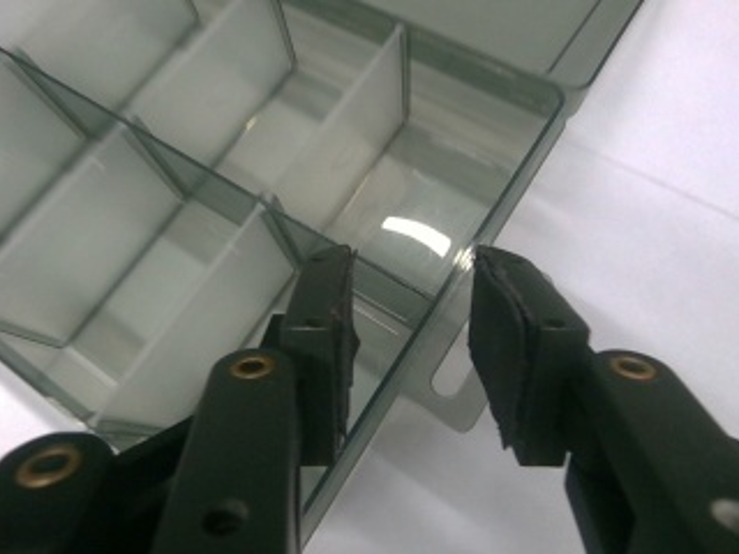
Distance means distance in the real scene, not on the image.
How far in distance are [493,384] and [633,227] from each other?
10.1 cm

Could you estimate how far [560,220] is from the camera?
0.159m

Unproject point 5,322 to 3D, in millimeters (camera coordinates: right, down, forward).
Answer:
(-97, 12, 134)

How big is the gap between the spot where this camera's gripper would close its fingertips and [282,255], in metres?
0.048

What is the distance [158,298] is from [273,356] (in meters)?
0.103

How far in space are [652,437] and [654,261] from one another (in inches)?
4.46

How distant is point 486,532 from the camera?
13.2cm

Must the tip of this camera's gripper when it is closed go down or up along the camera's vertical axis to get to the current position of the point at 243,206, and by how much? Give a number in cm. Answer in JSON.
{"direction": "up", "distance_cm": 2.5}

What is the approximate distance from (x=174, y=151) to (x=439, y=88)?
0.095 m

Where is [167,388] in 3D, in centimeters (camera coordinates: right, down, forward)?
(-5.1, 2.8, 12.6)

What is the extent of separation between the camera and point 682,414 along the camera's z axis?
60 mm

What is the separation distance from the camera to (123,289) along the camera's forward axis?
162 millimetres

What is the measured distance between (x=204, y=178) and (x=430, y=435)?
94mm

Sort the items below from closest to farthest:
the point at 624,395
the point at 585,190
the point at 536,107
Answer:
the point at 624,395
the point at 536,107
the point at 585,190

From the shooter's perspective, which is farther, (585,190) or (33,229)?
(585,190)

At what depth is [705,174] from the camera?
0.160 meters

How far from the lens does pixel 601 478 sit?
61mm

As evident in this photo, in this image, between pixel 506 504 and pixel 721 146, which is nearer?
pixel 506 504

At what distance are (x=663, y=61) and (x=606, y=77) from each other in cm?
2.2

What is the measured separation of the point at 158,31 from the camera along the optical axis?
0.186 meters

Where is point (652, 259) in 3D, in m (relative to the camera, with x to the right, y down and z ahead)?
(0.087, -0.005, 0.153)

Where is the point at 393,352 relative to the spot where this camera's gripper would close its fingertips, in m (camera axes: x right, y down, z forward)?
(-0.002, 0.016, 0.036)

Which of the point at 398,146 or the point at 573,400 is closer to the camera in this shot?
the point at 573,400

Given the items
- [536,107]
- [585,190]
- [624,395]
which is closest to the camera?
[624,395]

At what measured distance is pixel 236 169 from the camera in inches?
6.83

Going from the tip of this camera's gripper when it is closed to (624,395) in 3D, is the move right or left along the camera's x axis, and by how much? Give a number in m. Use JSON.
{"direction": "right", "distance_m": 0.023}

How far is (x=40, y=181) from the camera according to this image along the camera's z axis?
0.576 feet
